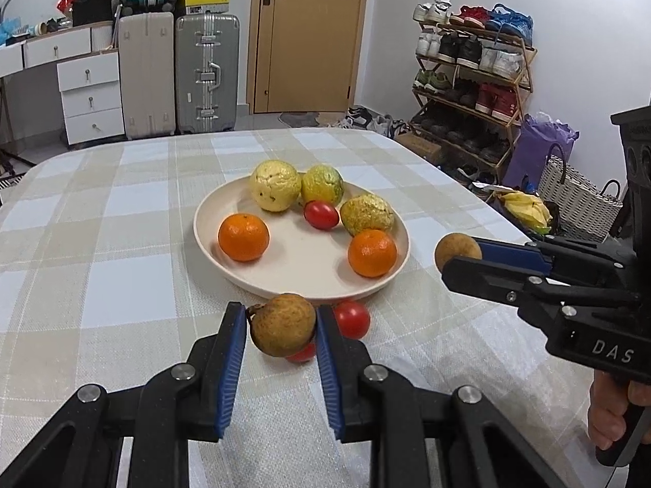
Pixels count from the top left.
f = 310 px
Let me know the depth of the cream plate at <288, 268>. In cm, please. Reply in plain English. The cream plate at <288, 268> lies at roughly 27.3 cm from the camera.
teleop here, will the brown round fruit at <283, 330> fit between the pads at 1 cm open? no
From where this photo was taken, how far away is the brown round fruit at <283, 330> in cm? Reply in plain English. The brown round fruit at <283, 330> sits 10.9 cm from the camera.
